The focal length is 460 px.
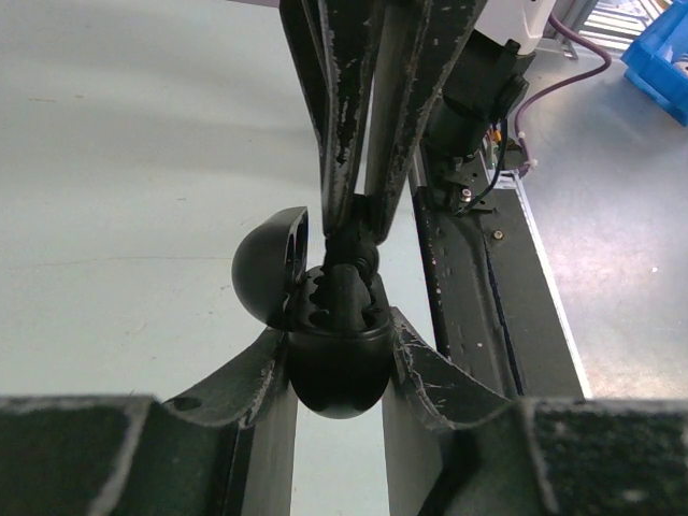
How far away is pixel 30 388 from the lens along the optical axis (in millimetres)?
326

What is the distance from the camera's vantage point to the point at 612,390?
15.94 inches

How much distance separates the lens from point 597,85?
0.692m

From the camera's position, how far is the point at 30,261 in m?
0.378

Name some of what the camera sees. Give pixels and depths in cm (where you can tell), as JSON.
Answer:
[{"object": "open charging case", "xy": [337, 376]}, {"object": "black earbud", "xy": [355, 257], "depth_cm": 12.3}]

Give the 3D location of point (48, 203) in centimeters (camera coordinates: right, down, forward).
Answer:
(-26.2, -4.8, 41.1)

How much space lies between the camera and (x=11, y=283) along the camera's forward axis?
1.196 ft

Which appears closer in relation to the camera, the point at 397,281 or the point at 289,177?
the point at 397,281

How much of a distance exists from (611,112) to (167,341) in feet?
2.173

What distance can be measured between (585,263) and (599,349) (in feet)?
0.325

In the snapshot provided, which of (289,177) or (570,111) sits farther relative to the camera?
(570,111)

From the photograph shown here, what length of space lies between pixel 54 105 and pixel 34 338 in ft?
0.858

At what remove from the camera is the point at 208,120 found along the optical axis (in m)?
0.504

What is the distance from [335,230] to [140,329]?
29.3 centimetres

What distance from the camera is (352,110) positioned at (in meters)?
0.107

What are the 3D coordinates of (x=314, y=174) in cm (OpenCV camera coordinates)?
(-3.1, -8.7, 48.8)

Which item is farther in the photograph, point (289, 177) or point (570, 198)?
point (570, 198)

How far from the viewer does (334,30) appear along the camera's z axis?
9.8 centimetres
